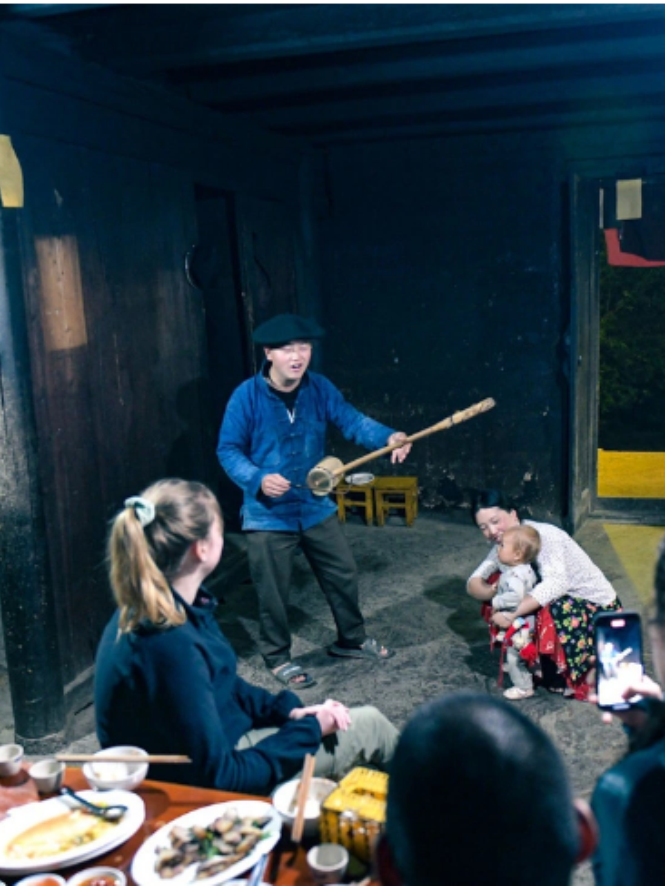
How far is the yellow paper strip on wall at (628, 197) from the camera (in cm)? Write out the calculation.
Opposite edges: (628, 179), (628, 220)
Physical size ≈ 37.1 cm
Size in pixels = 220 - 179 = 41 px
Focal length ≈ 880 px
Depth = focal length * physical size / size in pixels = 880 * 37.1 / 41 = 796.3 cm
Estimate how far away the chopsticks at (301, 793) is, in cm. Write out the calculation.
Opposite edges: (309, 753), (294, 844)
Physical size ≈ 23.0 cm
Size in pixels = sqrt((309 - 294)^2 + (844 - 753)^2) = 92 px
Depth = focal length * physical size / size in pixels = 880 * 23.0 / 92 = 220.0 cm
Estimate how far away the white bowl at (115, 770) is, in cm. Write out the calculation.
Opposite edges: (81, 766), (148, 766)
Physical size ≈ 18.9 cm
Size in pixels = 148 - 81 = 67 px
Depth = focal length * physical size / size in pixels = 880 * 18.9 / 67 = 248.2 cm
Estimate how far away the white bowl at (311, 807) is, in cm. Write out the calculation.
Opposite edges: (311, 778), (290, 834)
Physical size ≈ 15.6 cm
Size in pixels = sqrt((311 - 290)^2 + (834 - 778)^2) = 60 px
Depth = focal length * physical size / size in pixels = 880 * 15.6 / 60 = 228.8 cm
